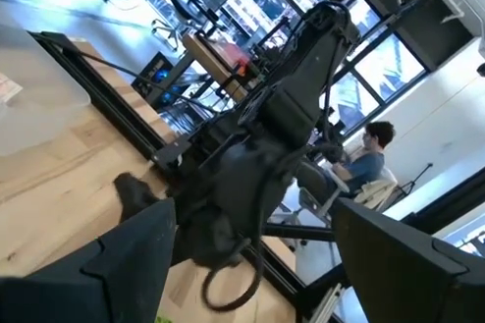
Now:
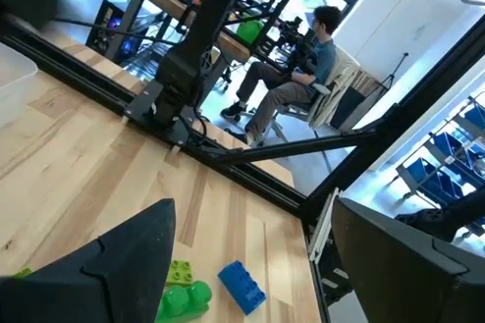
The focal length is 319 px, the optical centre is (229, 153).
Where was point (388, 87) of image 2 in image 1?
[407, 193]
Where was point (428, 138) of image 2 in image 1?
hidden
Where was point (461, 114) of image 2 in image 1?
[481, 239]
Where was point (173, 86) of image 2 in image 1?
[203, 145]
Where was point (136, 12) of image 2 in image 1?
[184, 69]
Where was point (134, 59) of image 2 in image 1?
[170, 109]
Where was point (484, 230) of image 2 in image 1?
out of view
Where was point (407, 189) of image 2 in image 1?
hidden
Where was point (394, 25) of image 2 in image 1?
[422, 135]
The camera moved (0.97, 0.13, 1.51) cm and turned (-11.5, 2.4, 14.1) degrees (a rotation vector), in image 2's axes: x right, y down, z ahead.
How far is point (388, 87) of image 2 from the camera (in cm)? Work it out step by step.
Match in image 1: (407, 193)
Lens distortion: small
With the camera's turn undone = (407, 193) rotated by (11.5, -2.4, -14.1) degrees = (388, 87)
Shift in x = 388 − 388 = 0 px, too small to triangulate
Depth ≈ 438.1 cm
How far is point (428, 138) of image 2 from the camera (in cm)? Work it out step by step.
Match in image 1: hidden, so can't triangulate
Depth ≈ 436.8 cm
